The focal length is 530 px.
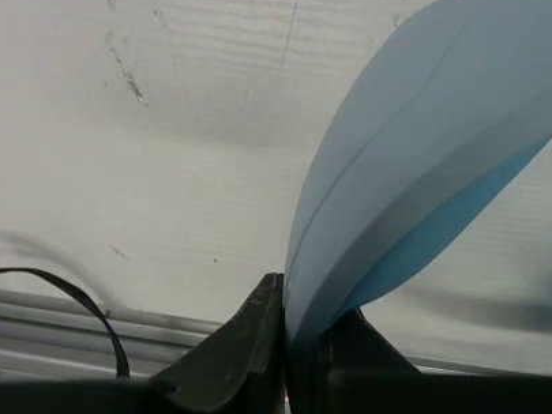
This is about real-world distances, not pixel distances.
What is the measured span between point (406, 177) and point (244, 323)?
46mm

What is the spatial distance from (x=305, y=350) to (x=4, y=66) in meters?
0.164

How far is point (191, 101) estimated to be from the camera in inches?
7.71

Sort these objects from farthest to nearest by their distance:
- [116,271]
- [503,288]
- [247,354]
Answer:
[116,271] → [503,288] → [247,354]

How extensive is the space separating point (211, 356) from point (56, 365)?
0.233 metres

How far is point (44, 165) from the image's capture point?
0.226 metres

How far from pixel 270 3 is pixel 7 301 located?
0.675 ft

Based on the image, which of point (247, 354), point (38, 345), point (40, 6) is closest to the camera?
point (247, 354)

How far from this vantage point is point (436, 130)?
0.075 meters

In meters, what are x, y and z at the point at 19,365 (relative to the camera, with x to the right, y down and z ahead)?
(-0.137, 0.086, 0.296)

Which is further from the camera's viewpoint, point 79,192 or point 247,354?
point 79,192

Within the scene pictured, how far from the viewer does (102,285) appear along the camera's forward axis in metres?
0.259

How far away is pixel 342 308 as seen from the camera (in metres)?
0.099

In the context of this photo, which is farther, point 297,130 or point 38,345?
point 38,345

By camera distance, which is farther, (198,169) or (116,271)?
(116,271)

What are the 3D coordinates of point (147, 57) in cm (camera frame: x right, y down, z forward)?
(-4.4, -5.1, 19.0)

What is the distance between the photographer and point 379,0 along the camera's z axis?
0.163m

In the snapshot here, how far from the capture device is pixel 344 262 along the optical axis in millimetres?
88

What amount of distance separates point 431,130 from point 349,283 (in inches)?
1.21

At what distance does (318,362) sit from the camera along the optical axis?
90 mm

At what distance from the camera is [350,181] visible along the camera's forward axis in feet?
0.292

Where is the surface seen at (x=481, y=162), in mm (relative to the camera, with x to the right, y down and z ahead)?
(28, -6, 71)

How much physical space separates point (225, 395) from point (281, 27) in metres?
0.135
